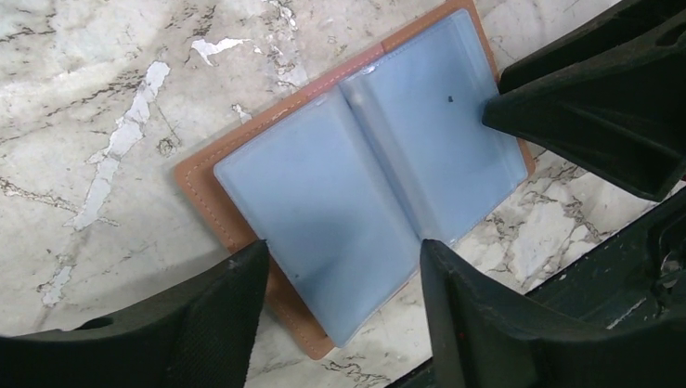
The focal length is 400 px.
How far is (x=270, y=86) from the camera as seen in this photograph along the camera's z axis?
0.527 feet

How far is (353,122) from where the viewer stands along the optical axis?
0.564 feet

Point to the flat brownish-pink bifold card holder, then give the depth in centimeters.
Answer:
(366, 174), 17.7 centimeters

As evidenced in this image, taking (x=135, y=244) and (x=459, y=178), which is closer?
(x=135, y=244)

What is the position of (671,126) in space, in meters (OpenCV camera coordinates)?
(0.122, -0.025, 0.141)

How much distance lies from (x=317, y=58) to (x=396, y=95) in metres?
0.038

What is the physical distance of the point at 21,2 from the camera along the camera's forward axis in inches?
4.98

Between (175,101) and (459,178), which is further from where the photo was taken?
(459,178)

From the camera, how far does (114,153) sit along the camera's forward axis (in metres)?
0.141

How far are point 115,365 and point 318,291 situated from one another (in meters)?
0.114

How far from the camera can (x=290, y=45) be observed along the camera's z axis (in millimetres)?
162

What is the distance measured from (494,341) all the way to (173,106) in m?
0.131

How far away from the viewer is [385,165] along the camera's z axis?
18.1 centimetres

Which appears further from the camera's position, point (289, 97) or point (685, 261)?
point (685, 261)

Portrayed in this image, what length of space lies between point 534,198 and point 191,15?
0.201 m

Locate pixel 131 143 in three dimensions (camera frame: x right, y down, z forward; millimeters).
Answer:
(-73, -18, 143)

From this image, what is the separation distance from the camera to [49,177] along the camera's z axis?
13.5 centimetres

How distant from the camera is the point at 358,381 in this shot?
19.7cm
